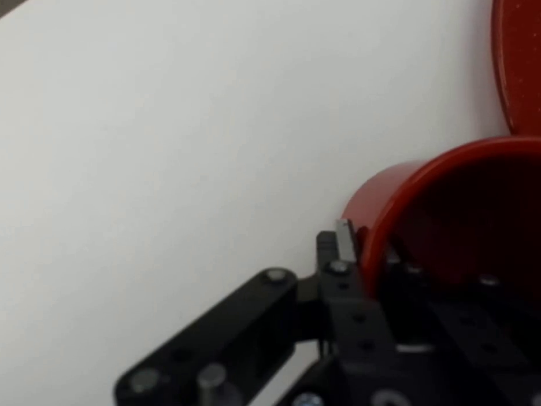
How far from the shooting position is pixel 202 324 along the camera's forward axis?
103 mm

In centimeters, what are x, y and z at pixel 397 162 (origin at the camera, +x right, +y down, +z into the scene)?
(6.4, -2.0, 21.1)

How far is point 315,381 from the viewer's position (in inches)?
3.48

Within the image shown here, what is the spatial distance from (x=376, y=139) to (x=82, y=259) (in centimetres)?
16.9

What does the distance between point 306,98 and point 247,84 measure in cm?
3.1

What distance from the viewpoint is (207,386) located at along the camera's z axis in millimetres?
87

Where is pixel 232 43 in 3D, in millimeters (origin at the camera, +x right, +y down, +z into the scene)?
(-20, -82, 219)

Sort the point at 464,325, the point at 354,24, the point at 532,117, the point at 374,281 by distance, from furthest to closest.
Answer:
the point at 354,24, the point at 532,117, the point at 374,281, the point at 464,325

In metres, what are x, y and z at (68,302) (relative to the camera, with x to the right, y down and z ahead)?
(-0.111, 0.055, 0.235)

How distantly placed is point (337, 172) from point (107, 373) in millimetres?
167

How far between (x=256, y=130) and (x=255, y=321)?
0.133m

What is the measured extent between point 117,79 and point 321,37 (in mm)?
109

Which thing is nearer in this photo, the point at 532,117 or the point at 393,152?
the point at 532,117

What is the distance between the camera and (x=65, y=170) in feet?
0.761

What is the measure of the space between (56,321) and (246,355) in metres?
0.177

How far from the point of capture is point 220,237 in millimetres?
223

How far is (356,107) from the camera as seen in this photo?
212 millimetres

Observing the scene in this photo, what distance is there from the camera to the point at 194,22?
0.724 feet

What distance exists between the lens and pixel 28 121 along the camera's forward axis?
0.766 ft

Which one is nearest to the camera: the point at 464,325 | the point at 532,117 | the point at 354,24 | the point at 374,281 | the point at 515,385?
the point at 515,385

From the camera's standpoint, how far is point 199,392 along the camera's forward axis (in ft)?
0.289

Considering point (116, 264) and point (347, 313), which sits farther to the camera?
point (116, 264)

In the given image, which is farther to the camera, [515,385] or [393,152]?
[393,152]
